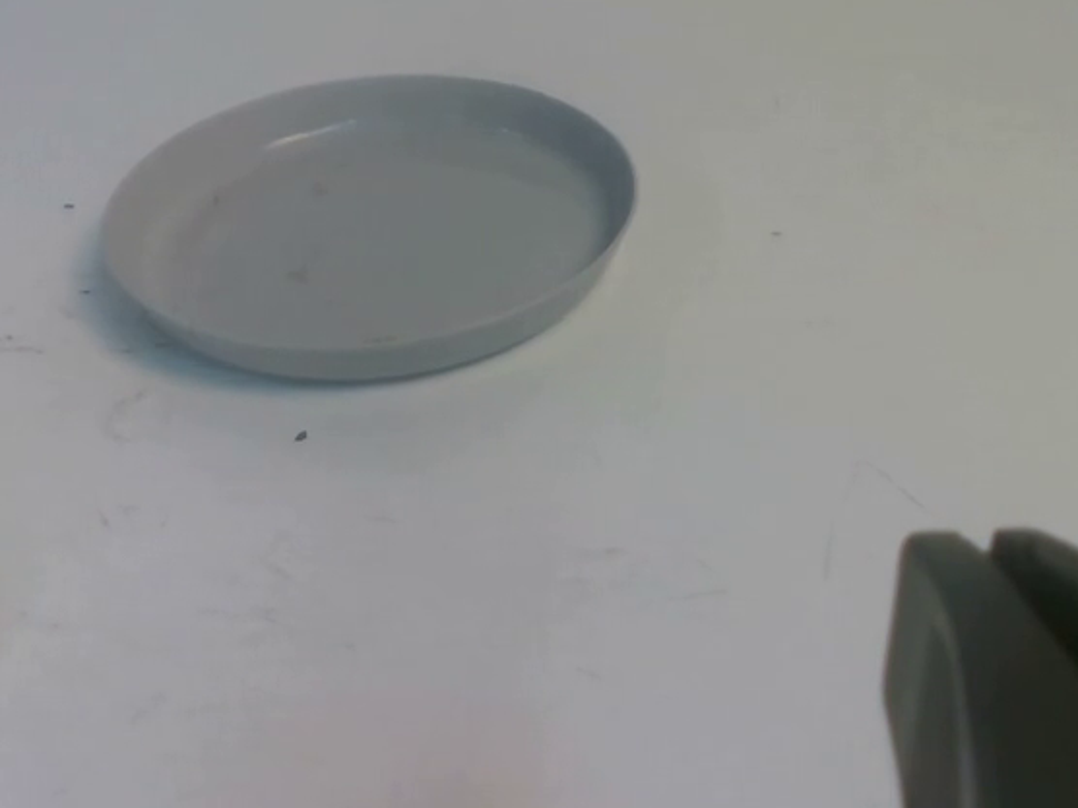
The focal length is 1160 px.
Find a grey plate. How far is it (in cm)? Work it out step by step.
Pixel: (582, 245)
Edge pixels: (99, 245), (631, 215)
Size in the image = sqrt((631 - 99)^2 + (245 - 215)^2) = 533 px
Actual size ≈ 18.2 cm
Distance = focal length * actual size / size in the image = 1160 * 18.2 / 533 = 39.6 cm
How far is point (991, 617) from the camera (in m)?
0.095
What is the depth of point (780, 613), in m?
0.290
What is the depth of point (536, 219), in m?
0.425
